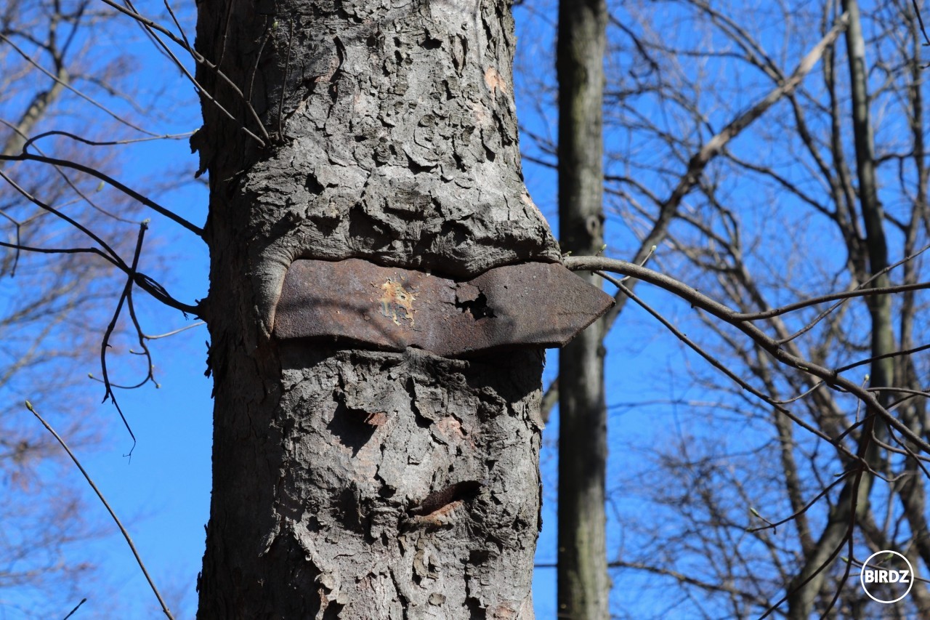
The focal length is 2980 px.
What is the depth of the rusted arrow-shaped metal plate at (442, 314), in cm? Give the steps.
Edges: (276, 305), (604, 312)
Physical size ≈ 29.0 cm
Size in the image = sqrt((604 - 276)^2 + (312 - 305)^2) = 328 px
Depth = focal length * physical size / size in the image = 2980 * 29.0 / 328 = 263.5 cm
